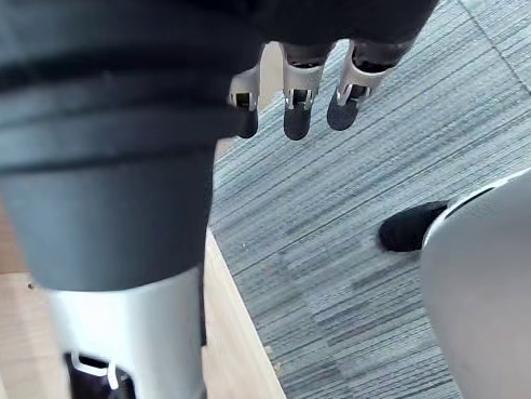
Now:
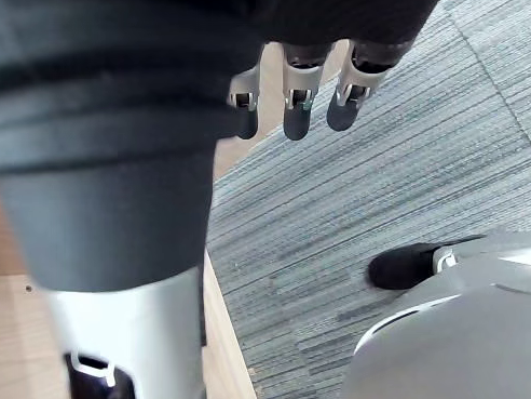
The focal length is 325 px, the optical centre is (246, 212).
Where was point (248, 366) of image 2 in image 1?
[264, 344]
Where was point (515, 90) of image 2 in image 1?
[509, 43]
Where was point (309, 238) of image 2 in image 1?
[316, 210]
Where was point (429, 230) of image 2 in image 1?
[437, 190]
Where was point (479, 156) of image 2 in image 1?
[480, 111]
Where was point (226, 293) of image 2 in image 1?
[235, 274]
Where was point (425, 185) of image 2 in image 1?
[430, 145]
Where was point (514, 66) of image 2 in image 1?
[506, 20]
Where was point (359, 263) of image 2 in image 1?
[369, 229]
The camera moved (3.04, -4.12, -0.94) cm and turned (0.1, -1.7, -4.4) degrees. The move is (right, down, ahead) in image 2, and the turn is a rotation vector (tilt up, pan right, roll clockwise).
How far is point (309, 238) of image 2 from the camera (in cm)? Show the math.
In image 1: (316, 210)
Lens distortion: small
Corrected for the turn = (316, 210) rotated by (-0.1, 1.7, 4.4) degrees = (326, 216)
Parallax in y = 216 − 238 = -22 px
Pixels from centre = 216 − 212 = 4 px
Depth = (focal length × move down − pixels from centre × move ahead) / parallax = (325 × (-4.12) − 4 × (-0.94)) / (-22) = (-1339 − (-3.76)) / (-22) = -1335.24 / (-22) = 60.7 cm
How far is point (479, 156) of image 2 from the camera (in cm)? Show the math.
In image 1: (480, 111)
Lens distortion: small
Corrected for the turn = (480, 111) rotated by (-0.1, 1.7, 4.4) degrees = (502, 128)
Parallax in y = 128 − 156 = -28 px
Pixels from centre = 128 − 212 = -84 px
Depth = (focal length × move down − pixels from centre × move ahead) / parallax = (325 × (-4.12) − (-84) × (-0.94)) / (-28) = (-1339 − 78.96) / (-28) = -1417.96 / (-28) = 50.6 cm
